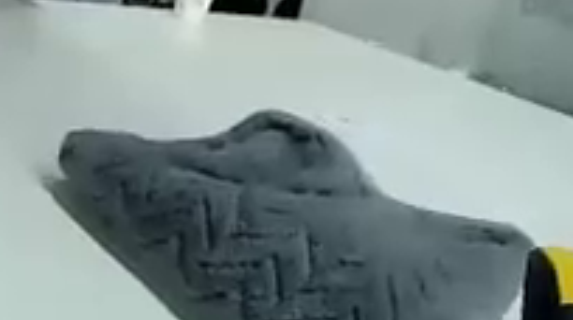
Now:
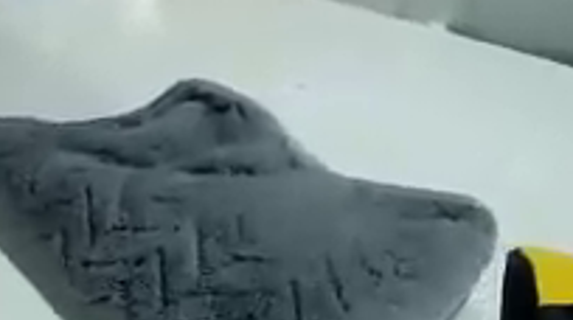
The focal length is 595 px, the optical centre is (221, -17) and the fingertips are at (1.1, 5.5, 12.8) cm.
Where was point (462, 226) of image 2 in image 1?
[509, 249]
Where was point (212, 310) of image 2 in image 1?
[323, 304]
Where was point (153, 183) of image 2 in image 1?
[261, 198]
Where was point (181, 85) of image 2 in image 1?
[260, 115]
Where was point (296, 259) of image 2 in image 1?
[390, 265]
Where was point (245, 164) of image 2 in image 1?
[326, 187]
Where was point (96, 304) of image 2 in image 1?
[209, 300]
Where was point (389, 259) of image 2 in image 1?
[457, 270]
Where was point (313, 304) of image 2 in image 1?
[404, 300]
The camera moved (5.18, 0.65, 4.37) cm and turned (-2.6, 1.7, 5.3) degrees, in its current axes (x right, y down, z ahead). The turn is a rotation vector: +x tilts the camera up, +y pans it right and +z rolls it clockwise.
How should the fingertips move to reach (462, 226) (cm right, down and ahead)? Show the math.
In image 1: (509, 249)
Lens distortion: too large to triangulate
Estimated depth: about 24.7 cm
Right of the camera: about 11.4 cm
Down from the camera: about 11.5 cm
Offset = (right, down, depth) - fingertips = (11.4, 11.5, 24.7) - (1.1, 5.5, 12.8) = (10.3, 6.0, 11.9) cm
Between the fingers? no
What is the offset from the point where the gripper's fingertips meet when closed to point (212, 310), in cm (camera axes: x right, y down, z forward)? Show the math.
In image 1: (323, 304)
Lens distortion: too large to triangulate
Estimated depth: about 18.8 cm
Right of the camera: about -0.3 cm
Down from the camera: about 11.6 cm
Offset = (right, down, depth) - fingertips = (-0.3, 11.6, 18.8) - (1.1, 5.5, 12.8) = (-1.4, 6.1, 6.0) cm
Between the fingers? no
